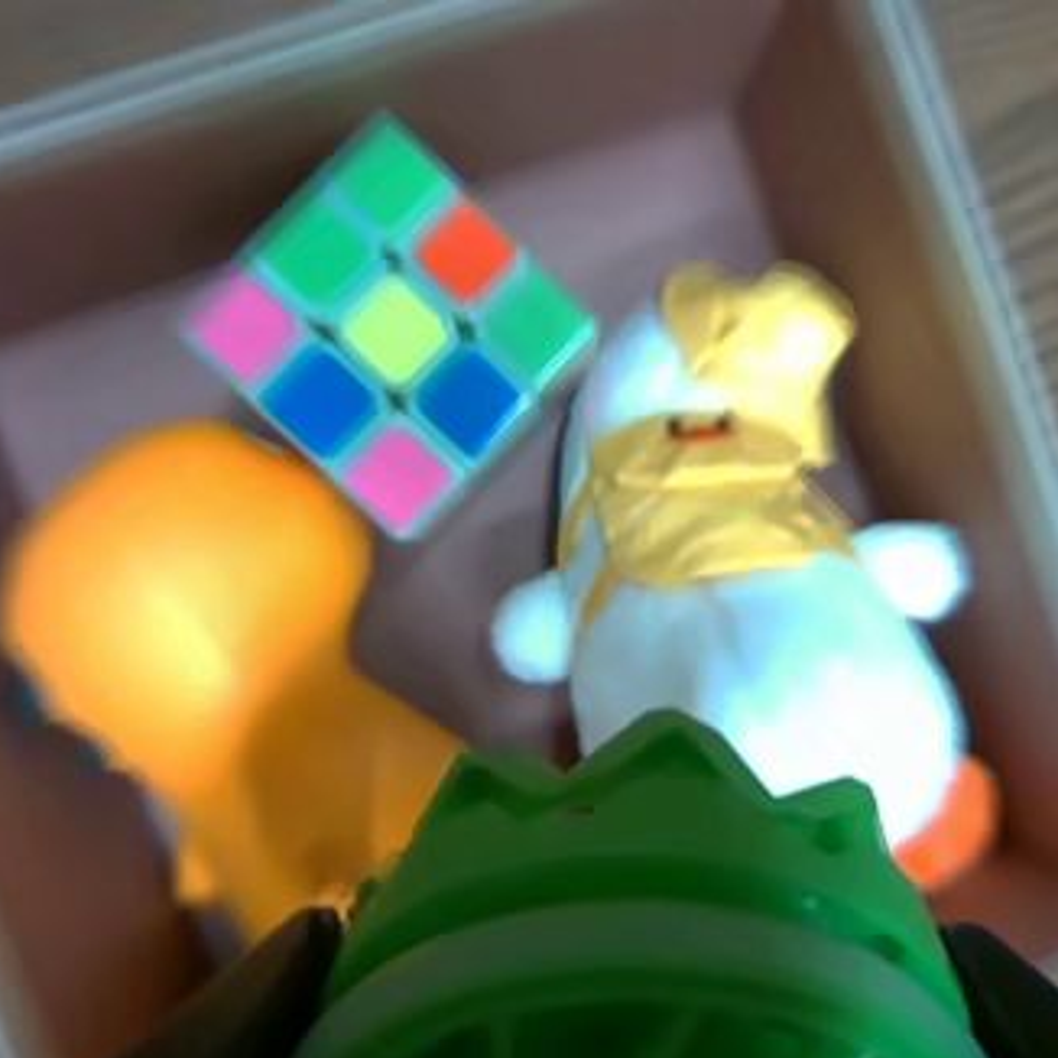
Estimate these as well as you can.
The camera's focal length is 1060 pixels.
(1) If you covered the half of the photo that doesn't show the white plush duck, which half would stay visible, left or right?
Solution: Right
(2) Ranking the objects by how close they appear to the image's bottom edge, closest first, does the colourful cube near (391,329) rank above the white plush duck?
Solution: No
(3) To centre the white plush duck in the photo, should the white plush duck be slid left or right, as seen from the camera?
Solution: Left
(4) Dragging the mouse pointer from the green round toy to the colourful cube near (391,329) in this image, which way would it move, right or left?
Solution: Left
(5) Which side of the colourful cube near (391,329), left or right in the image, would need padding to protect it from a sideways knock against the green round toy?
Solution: Right
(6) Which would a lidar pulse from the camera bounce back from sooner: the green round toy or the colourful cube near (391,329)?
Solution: The green round toy
